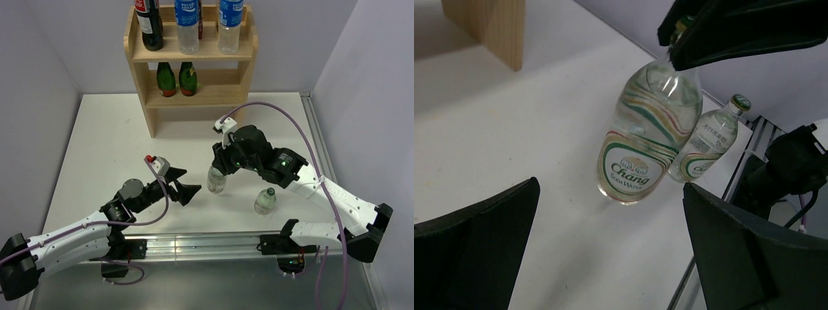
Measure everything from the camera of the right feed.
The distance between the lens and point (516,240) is 5 inches.
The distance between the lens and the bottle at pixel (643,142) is 7 inches.
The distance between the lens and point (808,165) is 14 inches.
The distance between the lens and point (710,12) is 5 inches.
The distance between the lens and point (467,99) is 15 inches.
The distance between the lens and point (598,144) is 17 inches.
